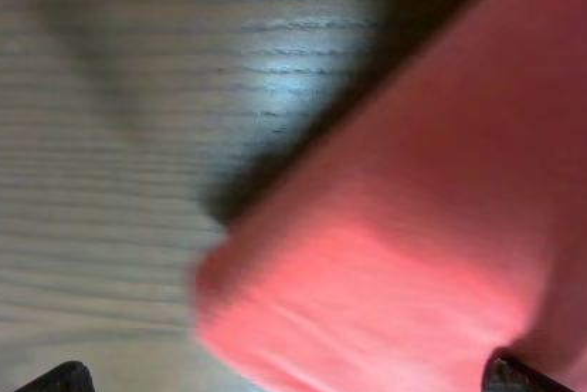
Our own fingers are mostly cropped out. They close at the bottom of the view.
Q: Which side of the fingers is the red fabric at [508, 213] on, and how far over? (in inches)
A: right: 2.1
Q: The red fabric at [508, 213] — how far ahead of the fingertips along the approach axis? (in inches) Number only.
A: 1.1
